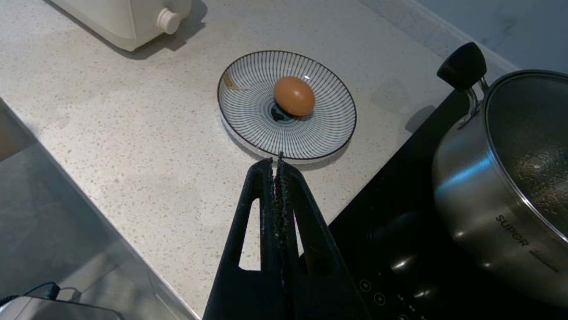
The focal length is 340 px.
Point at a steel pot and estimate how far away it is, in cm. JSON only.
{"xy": [510, 183], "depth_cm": 30.0}
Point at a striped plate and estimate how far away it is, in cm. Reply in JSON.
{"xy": [249, 88], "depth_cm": 46.0}
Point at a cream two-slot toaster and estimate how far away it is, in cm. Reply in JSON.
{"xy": [124, 21], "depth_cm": 41.0}
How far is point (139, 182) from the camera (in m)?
0.376
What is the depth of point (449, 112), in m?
0.507
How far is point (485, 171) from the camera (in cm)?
32.4
